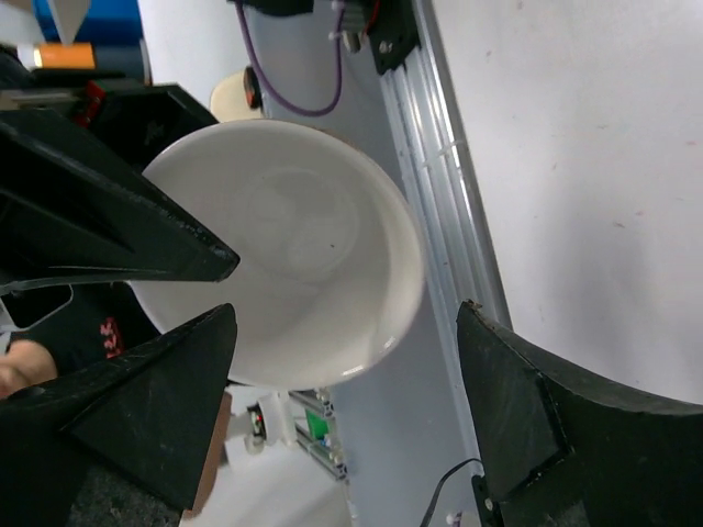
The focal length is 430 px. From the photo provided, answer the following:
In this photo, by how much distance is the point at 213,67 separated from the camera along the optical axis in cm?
200.0

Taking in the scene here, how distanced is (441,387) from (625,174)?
0.950 ft

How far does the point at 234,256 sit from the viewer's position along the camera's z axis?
149 mm

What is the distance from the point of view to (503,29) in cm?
30.7

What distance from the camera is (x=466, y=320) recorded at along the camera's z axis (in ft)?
0.44

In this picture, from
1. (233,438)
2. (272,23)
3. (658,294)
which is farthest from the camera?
(233,438)

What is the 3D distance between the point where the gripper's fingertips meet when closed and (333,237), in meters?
0.05

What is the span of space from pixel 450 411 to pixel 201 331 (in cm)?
38.6

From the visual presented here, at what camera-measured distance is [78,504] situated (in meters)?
0.07

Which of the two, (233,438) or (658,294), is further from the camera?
(233,438)

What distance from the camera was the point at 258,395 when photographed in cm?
110.7

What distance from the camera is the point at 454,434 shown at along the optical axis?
45.1 centimetres

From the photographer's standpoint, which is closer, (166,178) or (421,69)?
(166,178)

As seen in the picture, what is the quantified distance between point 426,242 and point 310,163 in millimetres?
289

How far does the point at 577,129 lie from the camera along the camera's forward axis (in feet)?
0.88

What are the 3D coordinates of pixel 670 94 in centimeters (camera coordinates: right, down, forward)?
(15.8, -8.5, 21.7)

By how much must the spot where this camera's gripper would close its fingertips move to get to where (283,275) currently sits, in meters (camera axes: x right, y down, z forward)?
(-0.030, -0.012, 0.052)

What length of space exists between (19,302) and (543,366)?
0.26 metres

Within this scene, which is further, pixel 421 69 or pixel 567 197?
pixel 421 69

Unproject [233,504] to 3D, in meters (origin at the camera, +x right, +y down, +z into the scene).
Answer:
(-0.494, 0.949, 1.670)

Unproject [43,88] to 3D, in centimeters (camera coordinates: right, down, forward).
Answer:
(-11.9, -6.5, 16.0)

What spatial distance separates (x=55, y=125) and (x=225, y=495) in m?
1.89

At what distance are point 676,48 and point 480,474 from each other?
38.0cm

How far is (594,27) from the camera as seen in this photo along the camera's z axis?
0.25 meters

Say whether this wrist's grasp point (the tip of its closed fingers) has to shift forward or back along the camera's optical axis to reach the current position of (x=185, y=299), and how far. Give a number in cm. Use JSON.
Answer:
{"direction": "forward", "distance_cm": 3.5}

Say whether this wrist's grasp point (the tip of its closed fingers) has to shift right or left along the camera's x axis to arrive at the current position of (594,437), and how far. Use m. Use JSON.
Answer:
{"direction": "right", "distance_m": 0.038}

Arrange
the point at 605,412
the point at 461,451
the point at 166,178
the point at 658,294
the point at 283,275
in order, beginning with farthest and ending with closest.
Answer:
the point at 461,451 → the point at 658,294 → the point at 283,275 → the point at 166,178 → the point at 605,412
